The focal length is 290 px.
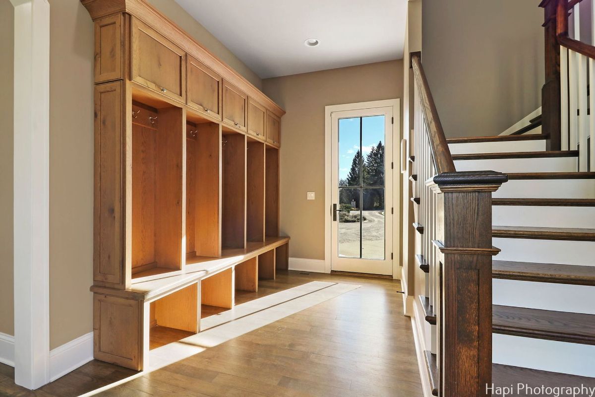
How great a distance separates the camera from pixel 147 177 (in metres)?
2.43

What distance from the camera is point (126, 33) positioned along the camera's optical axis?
1.92 metres

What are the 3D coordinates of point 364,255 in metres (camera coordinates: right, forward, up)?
(0.98, 4.19, -0.83)

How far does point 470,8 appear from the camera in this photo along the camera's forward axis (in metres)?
3.38

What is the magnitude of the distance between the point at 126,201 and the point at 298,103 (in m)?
3.17

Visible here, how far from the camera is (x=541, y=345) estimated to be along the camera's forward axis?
1300 millimetres

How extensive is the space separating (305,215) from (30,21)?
3492 mm

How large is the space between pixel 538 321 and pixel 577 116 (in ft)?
5.59

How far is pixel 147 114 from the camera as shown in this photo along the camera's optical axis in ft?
7.84

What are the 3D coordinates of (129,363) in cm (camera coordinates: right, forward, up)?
(-111, 189, -109)

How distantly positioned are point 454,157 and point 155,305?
2.79 meters

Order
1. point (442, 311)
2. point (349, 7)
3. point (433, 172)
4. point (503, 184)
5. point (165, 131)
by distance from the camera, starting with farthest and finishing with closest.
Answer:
point (349, 7), point (165, 131), point (503, 184), point (433, 172), point (442, 311)

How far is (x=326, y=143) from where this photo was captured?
4.32 metres

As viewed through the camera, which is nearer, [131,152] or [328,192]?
[131,152]

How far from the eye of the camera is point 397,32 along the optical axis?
333 centimetres

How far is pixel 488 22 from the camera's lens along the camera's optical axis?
3.34 m

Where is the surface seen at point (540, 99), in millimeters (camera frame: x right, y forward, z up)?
(2691, 3189, 1097)

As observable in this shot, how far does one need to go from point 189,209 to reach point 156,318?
1.06 meters

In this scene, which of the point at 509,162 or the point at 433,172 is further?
the point at 509,162

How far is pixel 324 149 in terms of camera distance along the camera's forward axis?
4348 millimetres

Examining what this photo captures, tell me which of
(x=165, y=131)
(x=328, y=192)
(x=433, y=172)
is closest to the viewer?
(x=433, y=172)

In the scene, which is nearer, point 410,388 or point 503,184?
point 410,388

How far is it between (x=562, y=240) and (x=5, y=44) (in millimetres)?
3569
